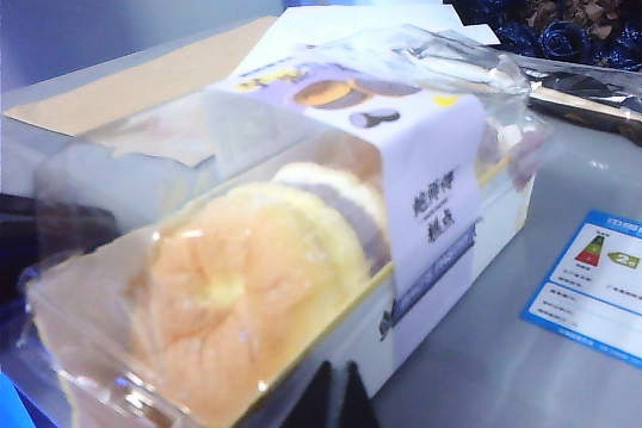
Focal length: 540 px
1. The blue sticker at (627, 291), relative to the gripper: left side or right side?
right
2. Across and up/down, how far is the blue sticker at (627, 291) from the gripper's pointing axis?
3.1 inches right / 1.5 inches down
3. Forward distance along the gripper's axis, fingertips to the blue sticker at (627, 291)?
2.3 inches
